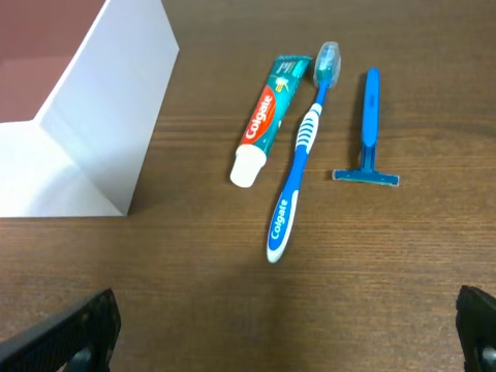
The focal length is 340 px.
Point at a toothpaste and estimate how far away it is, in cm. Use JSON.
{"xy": [289, 66], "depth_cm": 28.6}
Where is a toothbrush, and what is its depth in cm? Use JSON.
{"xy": [329, 60], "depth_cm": 27.1}
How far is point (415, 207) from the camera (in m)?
0.21
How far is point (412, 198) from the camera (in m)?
0.22
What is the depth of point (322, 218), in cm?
21.7
